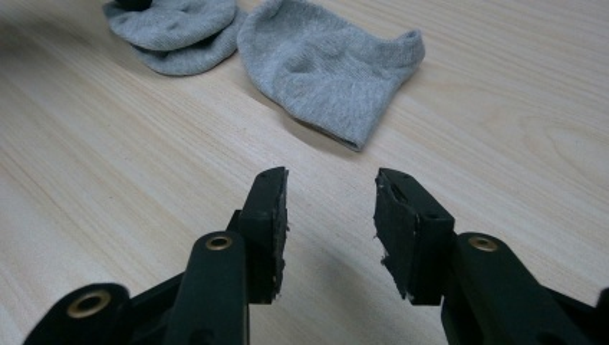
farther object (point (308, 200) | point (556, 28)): Point (556, 28).
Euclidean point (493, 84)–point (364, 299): 14.6 centimeters.
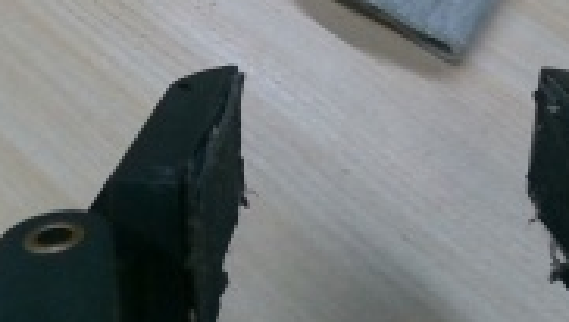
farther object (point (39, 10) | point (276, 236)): Point (39, 10).
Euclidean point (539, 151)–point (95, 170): 9.2 centimeters.
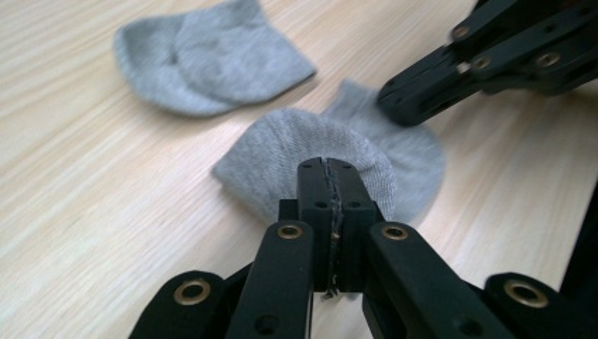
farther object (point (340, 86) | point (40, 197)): Point (340, 86).
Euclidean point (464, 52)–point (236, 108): 11.6 centimeters.
